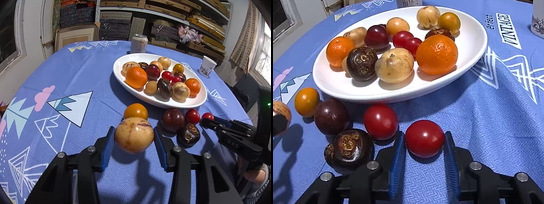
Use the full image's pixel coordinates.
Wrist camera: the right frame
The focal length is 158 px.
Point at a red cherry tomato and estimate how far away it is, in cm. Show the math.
Location: (424, 139)
Endpoints: (407, 127), (440, 149)
Span in pixels = √((440 - 407)² + (149 - 127)²) = 40 px
Real span ≈ 3.1 cm
Distance = focal length · real span / span in pixels = 158 · 3.1 / 40 = 12.2 cm
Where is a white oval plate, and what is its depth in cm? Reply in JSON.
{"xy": [449, 75], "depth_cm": 13.5}
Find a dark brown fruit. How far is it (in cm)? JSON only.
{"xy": [349, 148], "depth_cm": 11.8}
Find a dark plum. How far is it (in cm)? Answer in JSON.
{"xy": [331, 117], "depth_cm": 12.7}
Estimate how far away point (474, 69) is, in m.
0.192
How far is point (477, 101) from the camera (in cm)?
15.6
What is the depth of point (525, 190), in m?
0.052
